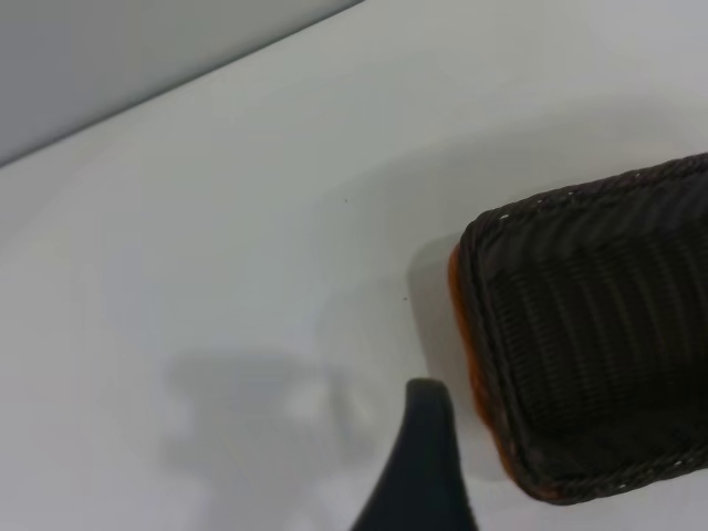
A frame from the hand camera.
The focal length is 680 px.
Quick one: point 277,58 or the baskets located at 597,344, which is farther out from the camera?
point 277,58
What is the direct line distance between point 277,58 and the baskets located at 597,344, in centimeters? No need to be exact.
37 centimeters
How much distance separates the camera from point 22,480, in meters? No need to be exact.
0.53 meters
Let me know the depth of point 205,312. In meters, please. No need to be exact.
0.57 meters
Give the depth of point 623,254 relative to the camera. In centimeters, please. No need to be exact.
55 centimeters
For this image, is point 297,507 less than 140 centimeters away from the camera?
yes
